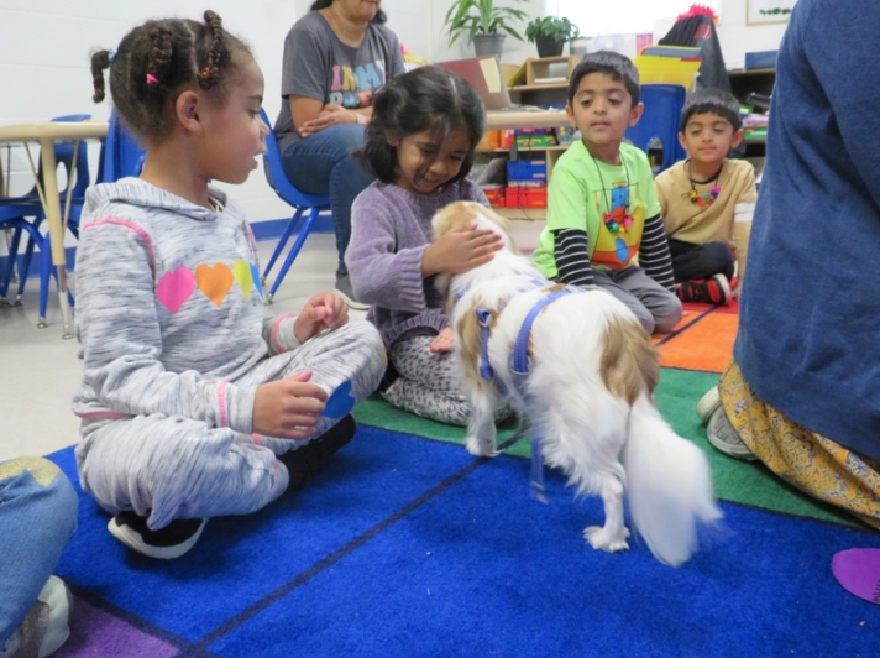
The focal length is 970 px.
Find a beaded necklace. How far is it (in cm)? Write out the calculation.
Position in the image: (621, 212)
Opposite edges: (618, 151), (619, 231)
Size in the image = sqrt((619 - 618)**2 + (231 - 151)**2) = 80 px
Real size ~ 18.2 cm
Depth = focal length * real size / size in the image = 970 * 18.2 / 80 = 220.7 cm
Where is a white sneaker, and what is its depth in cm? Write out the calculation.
Position in the image: (727, 437)
Opposite edges: (711, 416), (747, 460)
Size in the image = sqrt((747 - 711)**2 + (460 - 416)**2) = 57 px
Real size ~ 9.2 cm
Depth = focal length * real size / size in the image = 970 * 9.2 / 57 = 156.6 cm
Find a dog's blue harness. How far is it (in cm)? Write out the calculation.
Position in the image: (520, 369)
Opposite edges: (523, 290), (535, 497)
Size in the image = sqrt((535 - 523)**2 + (497 - 290)**2) = 207 px
Real size ~ 29.3 cm
Depth = focal length * real size / size in the image = 970 * 29.3 / 207 = 137.3 cm
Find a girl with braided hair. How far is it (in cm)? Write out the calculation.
Position in the image: (195, 308)
Opposite edges: (173, 19), (192, 546)
Size in the image = sqrt((192 - 173)**2 + (546 - 19)**2) = 527 px
Real size ~ 74.8 cm
Depth = focal length * real size / size in the image = 970 * 74.8 / 527 = 137.7 cm
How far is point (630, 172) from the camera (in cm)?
219.8
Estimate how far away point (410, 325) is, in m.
1.841
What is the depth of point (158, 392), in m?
1.304
